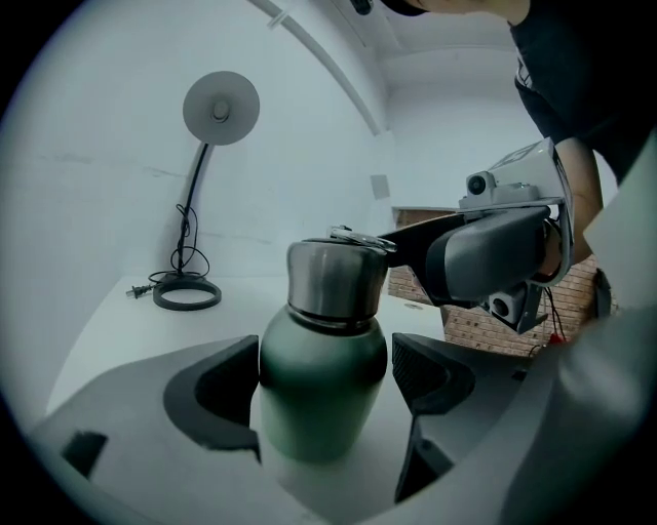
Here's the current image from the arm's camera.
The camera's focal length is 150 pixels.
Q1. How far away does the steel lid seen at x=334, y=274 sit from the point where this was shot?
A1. Its depth is about 0.077 m.

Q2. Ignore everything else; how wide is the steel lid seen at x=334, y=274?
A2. Best guess: 0.054 m.

